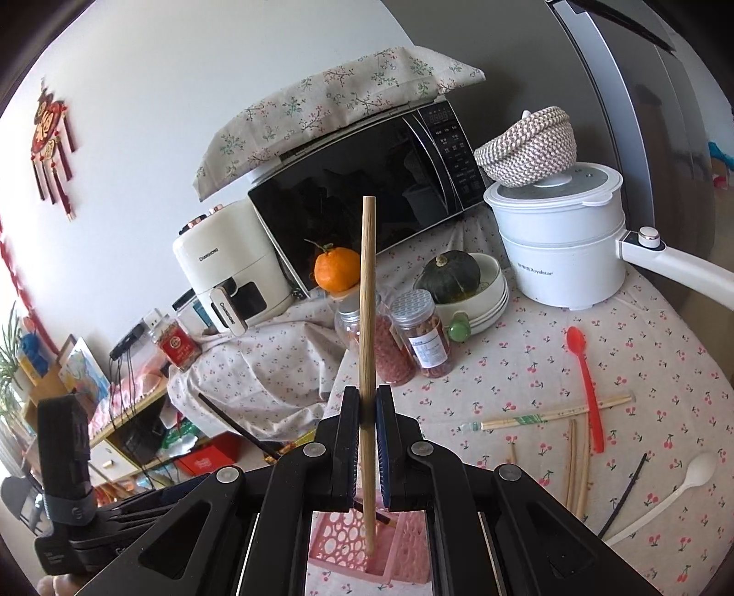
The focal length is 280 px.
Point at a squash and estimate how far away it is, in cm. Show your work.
Pixel: (337, 266)
Edge pixels: (326, 290), (335, 247)
Apparent span = √((335 − 326)² + (290 − 247)²) = 44 px
Physical span ≈ 7.1 cm
Depth = focal length × physical span / apparent span = 280 × 7.1 / 44 = 45.2 cm
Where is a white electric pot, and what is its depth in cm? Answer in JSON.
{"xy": [567, 239], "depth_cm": 28.2}
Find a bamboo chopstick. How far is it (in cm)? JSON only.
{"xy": [368, 338], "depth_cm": 11.6}
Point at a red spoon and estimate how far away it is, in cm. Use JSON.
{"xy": [574, 338], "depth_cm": 30.4}
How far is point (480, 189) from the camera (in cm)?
52.1
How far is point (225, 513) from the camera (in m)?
0.046
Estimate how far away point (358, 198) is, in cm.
49.8
